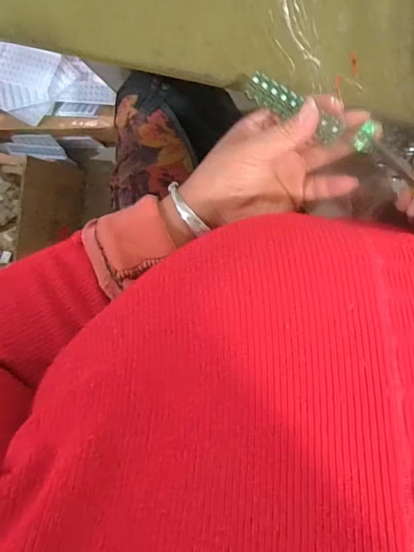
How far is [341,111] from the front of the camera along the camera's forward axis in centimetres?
28.2

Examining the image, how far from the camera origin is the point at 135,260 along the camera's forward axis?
1.004ft

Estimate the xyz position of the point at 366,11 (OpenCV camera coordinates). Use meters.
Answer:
(0.143, -0.238, 0.319)

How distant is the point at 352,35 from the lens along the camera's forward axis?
0.323 meters

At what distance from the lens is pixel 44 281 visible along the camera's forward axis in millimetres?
322

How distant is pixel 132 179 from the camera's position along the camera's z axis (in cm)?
49.2

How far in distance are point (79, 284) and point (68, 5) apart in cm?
23.9

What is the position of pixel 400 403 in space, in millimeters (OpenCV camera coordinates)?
(75, 44, 166)

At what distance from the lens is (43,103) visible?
3.055 ft

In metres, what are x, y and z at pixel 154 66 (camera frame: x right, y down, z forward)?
(-0.045, -0.188, 0.349)

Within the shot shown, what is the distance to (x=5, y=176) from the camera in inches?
42.08

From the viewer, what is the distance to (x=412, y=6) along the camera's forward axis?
1.028 feet

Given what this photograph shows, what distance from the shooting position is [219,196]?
298mm
